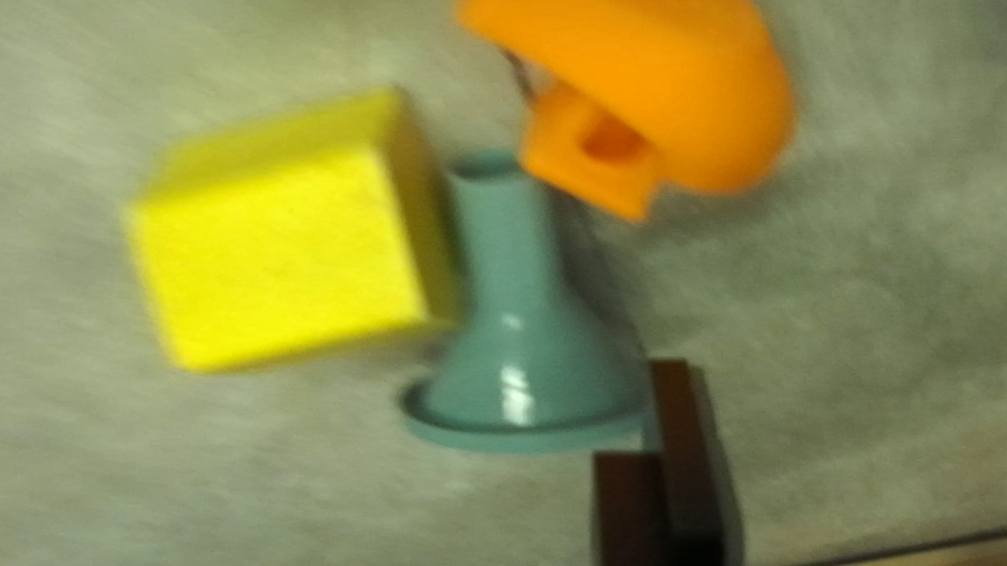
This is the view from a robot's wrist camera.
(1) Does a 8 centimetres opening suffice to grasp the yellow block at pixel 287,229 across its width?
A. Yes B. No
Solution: A
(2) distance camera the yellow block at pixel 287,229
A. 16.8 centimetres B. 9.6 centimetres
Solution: A
